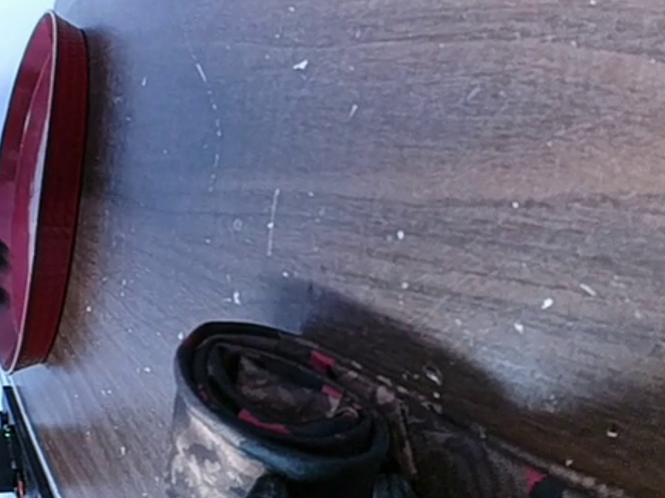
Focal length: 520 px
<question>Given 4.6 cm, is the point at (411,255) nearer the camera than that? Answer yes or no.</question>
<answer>no</answer>
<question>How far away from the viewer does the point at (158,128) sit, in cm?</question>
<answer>Its depth is about 20.9 cm.</answer>
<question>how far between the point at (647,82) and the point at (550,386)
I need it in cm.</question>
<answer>Close to 5.3 cm.</answer>
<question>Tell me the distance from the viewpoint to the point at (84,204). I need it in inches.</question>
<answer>It's about 11.2 in away.</answer>
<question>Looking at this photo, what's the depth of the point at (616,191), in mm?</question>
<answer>About 76 mm from the camera.</answer>
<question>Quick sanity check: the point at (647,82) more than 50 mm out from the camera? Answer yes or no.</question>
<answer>yes</answer>
